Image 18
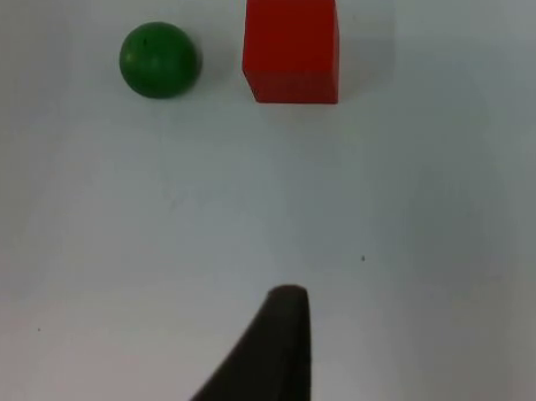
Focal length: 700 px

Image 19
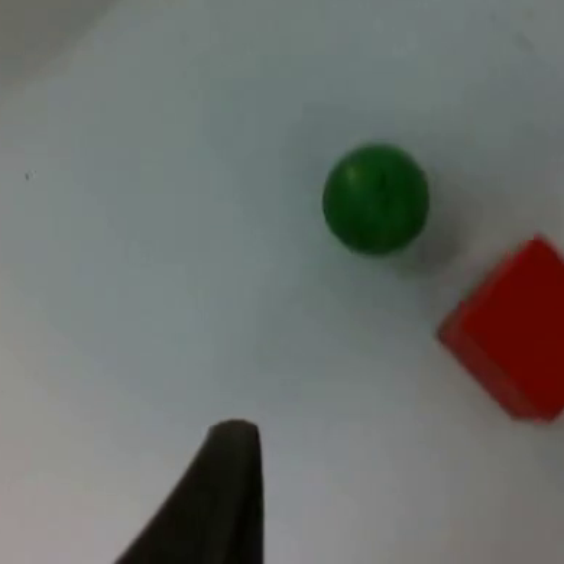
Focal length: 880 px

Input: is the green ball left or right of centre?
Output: right
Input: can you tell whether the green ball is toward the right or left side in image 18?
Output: left
